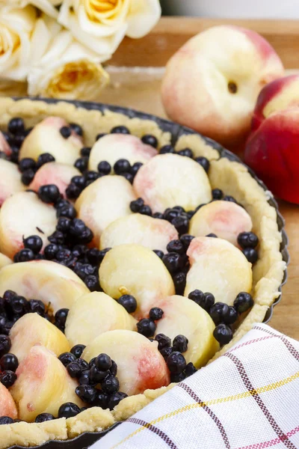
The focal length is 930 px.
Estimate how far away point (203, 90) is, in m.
0.622
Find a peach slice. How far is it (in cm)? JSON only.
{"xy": [131, 360], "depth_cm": 45.8}
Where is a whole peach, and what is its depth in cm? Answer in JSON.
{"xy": [220, 82], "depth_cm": 63.1}
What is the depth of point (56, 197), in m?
0.563
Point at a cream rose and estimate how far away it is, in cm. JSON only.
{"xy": [63, 66], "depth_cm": 66.5}
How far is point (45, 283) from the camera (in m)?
0.502
